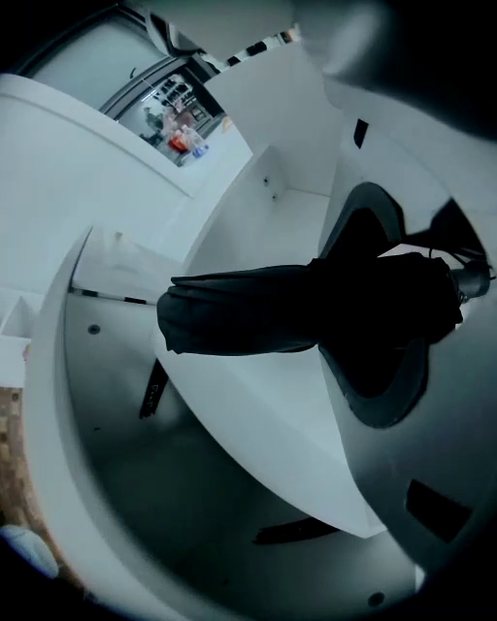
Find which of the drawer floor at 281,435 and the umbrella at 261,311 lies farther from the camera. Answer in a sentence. Between the drawer floor at 281,435 and the umbrella at 261,311, the greater distance from the camera belongs to the drawer floor.
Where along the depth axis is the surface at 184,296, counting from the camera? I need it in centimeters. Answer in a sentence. The camera sees the surface at 184,296 at a depth of 10.1 centimeters.
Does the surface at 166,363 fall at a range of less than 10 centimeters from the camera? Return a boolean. false
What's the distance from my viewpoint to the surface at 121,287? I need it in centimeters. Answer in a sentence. The picture puts the surface at 121,287 at a depth of 13.1 centimeters.
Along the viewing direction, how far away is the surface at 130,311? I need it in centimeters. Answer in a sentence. The surface at 130,311 lies at roughly 14.5 centimeters from the camera.
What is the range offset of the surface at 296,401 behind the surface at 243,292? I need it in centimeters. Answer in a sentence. The additional distance from the camera to the surface at 296,401, beyond the surface at 243,292, is 5.5 centimeters.
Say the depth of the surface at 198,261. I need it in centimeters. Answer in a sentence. From the viewpoint of this photo, the surface at 198,261 is 16.0 centimeters away.
